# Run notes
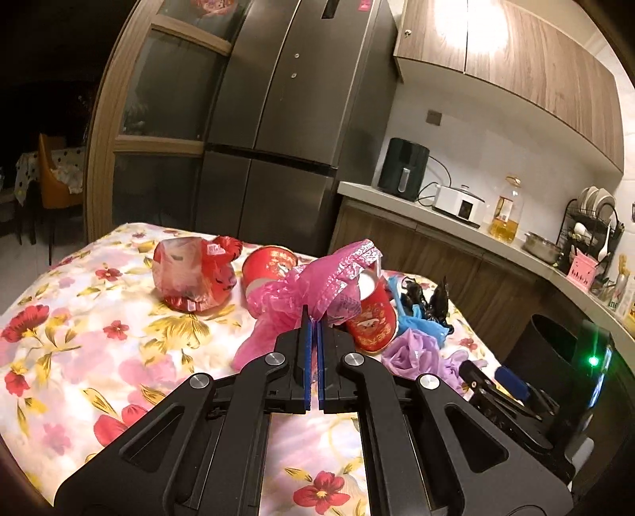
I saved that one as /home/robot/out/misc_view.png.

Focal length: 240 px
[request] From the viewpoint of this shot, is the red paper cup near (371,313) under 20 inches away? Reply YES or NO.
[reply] YES.
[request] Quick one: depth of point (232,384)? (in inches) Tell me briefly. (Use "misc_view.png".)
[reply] The camera sees point (232,384) at a depth of 2.9 inches.
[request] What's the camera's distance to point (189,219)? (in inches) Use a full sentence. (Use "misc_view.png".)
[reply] From the look of it, point (189,219) is 49.1 inches from the camera.
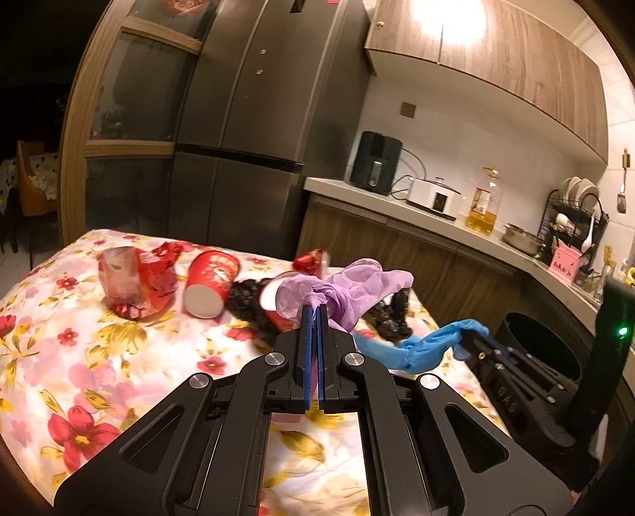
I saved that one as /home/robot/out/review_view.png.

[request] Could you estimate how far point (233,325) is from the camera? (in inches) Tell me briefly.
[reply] Looking through the camera, point (233,325) is about 10.9 inches away.
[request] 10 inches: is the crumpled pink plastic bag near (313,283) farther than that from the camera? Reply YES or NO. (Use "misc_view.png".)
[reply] NO.
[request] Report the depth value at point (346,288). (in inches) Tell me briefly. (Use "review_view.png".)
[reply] The camera sees point (346,288) at a depth of 5.8 inches.
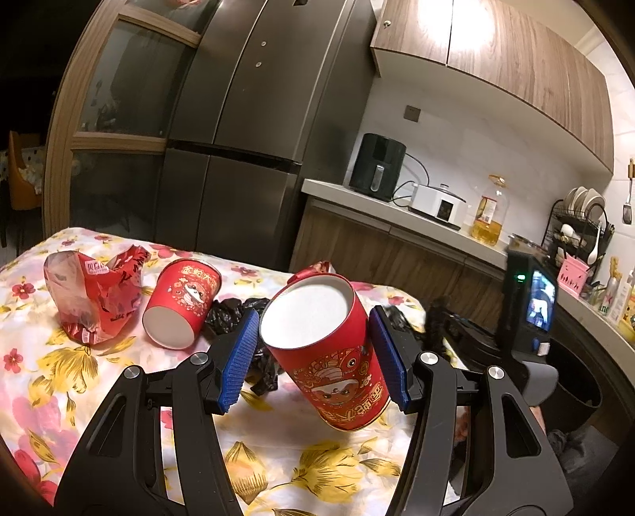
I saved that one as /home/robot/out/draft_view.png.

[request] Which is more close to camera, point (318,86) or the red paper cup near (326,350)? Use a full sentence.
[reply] In the comparison between point (318,86) and the red paper cup near (326,350), the closer to the camera is the red paper cup near (326,350).
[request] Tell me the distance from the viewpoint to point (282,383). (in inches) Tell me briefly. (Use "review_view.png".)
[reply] The camera sees point (282,383) at a depth of 2.9 inches.
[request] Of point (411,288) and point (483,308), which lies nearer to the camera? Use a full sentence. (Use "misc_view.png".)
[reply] Of the two, point (411,288) and point (483,308), the one nearest the camera is point (411,288).
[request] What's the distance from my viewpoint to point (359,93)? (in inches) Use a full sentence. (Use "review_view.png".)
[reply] The distance between the camera and point (359,93) comes out to 43.5 inches.
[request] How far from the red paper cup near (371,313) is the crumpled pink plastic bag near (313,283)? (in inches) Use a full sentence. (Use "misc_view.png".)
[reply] Measured in 3D, the distance from the crumpled pink plastic bag near (313,283) to the red paper cup near (371,313) is 5.3 inches.
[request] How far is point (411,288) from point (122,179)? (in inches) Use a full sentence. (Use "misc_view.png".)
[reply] The real-world distance between point (411,288) and point (122,179) is approximately 45.1 inches.
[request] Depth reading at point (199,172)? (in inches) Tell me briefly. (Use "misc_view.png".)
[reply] The image puts point (199,172) at a depth of 45.0 inches.
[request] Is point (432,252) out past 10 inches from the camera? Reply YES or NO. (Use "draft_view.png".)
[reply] YES.
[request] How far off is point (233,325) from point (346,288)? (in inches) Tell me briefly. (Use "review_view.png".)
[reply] The 3D distance between point (346,288) and point (233,325) comes to 7.4 inches.
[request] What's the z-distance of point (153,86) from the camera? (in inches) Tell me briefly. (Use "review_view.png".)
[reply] Measured from the camera, point (153,86) is 30.2 inches away.
